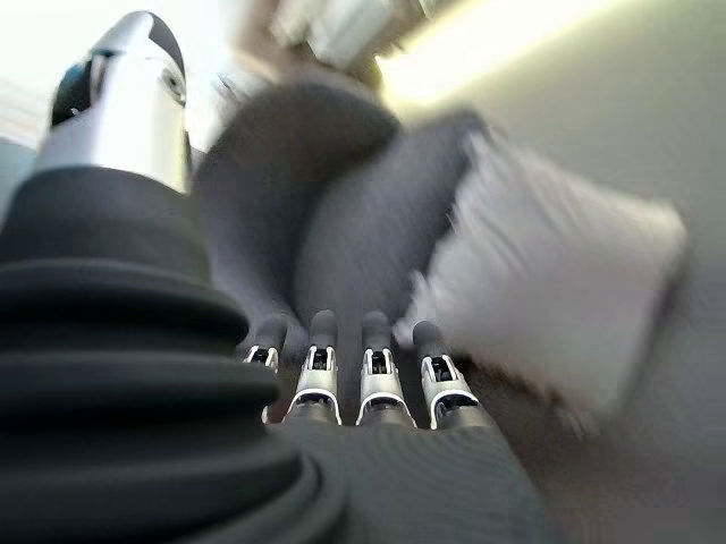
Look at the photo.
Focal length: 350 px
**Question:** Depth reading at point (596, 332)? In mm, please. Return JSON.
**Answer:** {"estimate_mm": 521}

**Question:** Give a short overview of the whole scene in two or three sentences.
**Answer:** A robot hand with silver and black fingers reaches into the view from the bottom and left. Beyond it are rounded dark grey soft shapes and a pale, fluffy-edged cushion, all blurred by motion. A bright strip of yellowish light crosses the top of the photo.

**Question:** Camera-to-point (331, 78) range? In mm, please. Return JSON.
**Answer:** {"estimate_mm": 754}

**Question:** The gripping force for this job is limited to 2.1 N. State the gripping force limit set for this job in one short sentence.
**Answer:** The gripping force limit is 2.1 N.

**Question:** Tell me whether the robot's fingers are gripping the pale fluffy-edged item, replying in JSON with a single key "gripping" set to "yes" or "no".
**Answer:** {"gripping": "no"}

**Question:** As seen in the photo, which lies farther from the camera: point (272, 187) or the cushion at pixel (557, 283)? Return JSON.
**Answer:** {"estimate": "point (272, 187)"}

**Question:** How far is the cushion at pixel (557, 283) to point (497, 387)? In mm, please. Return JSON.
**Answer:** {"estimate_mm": 367}

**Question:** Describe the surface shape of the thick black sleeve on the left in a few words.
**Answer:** Ribbed, with rounded folds

